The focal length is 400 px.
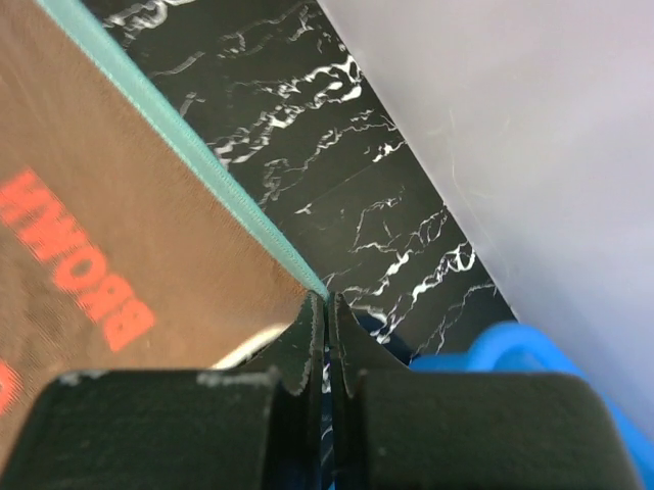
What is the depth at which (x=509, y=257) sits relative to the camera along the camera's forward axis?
0.385m

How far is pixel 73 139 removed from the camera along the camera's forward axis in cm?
23.8

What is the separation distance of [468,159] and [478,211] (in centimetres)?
5.5

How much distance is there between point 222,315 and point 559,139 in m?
0.261

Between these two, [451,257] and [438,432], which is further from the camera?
[451,257]

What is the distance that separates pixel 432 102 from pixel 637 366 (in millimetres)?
288

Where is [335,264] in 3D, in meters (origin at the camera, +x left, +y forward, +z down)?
(-0.004, 0.359, 0.014)

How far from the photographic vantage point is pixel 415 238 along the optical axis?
0.392 meters

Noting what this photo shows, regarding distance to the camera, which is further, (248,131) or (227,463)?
(248,131)

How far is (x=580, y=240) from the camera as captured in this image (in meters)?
0.312

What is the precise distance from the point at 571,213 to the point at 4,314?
1.282 ft

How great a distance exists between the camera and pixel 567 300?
1.176 ft

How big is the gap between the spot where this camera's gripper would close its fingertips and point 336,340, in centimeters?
5.2

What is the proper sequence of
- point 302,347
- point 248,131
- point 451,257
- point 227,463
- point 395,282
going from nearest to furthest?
point 227,463, point 302,347, point 248,131, point 395,282, point 451,257

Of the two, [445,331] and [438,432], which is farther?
[445,331]

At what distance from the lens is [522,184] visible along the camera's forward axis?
326mm

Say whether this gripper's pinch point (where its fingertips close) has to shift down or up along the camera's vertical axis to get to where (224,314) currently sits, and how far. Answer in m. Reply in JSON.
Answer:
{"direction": "down", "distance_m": 0.023}

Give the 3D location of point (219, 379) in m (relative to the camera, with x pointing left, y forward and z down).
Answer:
(0.010, 0.034, 0.011)

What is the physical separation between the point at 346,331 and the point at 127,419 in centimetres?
7.5

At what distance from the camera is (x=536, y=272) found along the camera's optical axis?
0.368m

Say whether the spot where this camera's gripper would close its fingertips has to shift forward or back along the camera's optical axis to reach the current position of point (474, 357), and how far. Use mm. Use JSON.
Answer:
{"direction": "forward", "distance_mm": 107}

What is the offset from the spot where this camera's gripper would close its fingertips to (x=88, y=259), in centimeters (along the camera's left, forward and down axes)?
(14.8, 9.5, -1.3)

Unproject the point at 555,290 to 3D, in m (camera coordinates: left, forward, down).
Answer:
(-0.205, 0.362, 0.037)

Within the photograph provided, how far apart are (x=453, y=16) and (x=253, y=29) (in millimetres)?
176

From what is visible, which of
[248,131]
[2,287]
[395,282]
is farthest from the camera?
[395,282]

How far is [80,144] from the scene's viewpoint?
239 mm

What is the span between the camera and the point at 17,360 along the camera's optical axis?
0.786 feet
